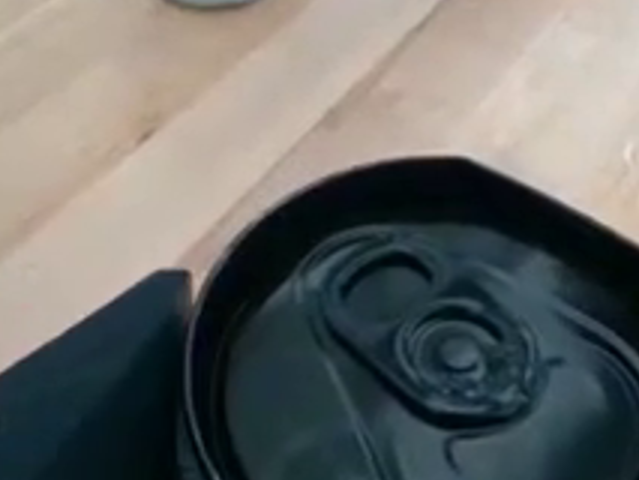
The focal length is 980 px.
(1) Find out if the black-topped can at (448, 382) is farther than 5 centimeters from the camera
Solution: yes
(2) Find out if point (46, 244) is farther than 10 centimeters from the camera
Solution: yes
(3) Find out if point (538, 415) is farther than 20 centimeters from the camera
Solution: no
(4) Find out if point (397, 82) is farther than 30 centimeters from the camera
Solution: yes
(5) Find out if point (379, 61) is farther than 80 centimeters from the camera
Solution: no
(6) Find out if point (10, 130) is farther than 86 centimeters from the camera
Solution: no
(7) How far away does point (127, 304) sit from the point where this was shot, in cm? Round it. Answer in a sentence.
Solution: The distance between the lens and point (127, 304) is 10 centimeters.
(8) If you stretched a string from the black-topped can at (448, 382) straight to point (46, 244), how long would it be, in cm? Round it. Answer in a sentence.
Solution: A string stretched from the black-topped can at (448, 382) to point (46, 244) would measure 25 centimeters.
